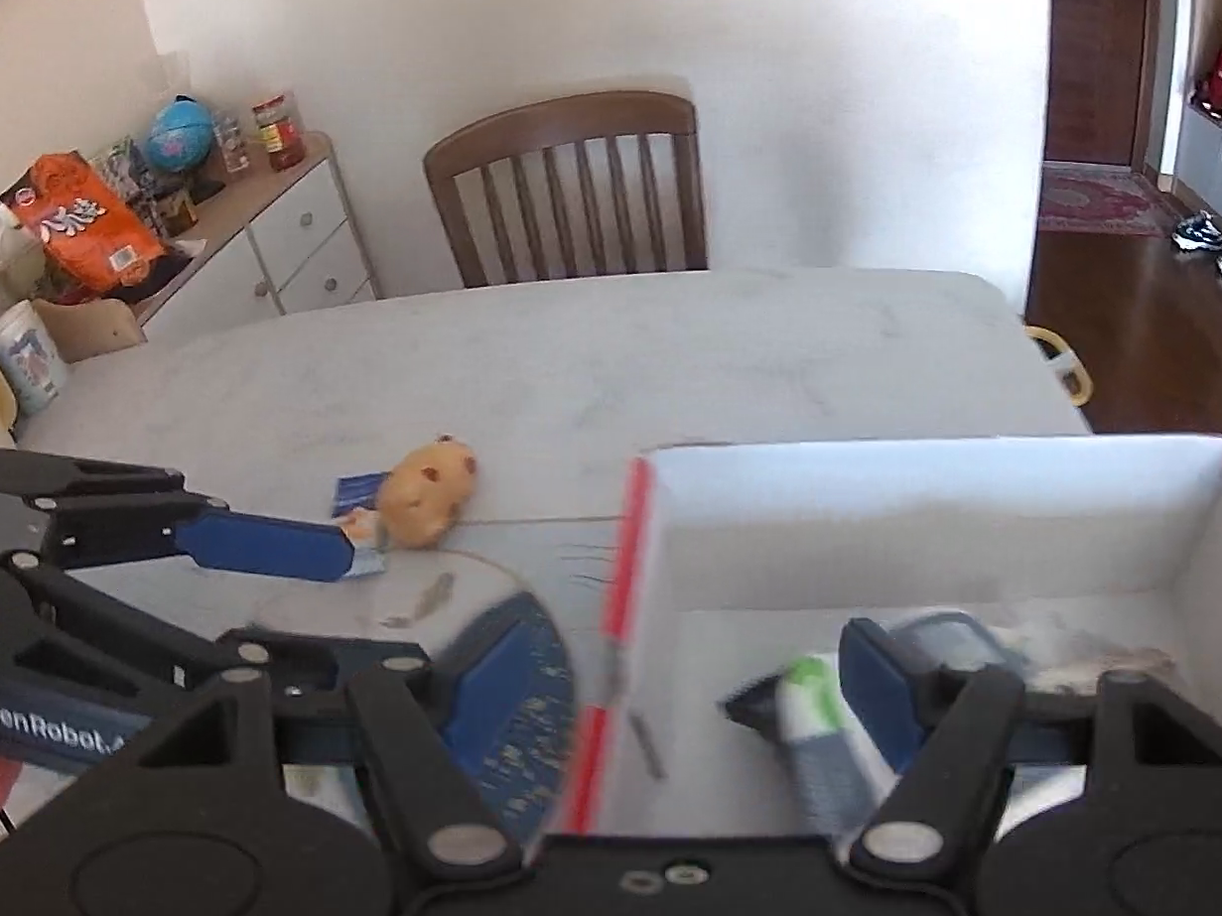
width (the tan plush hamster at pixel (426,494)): 4.7 cm
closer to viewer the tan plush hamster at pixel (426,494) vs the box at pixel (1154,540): the box
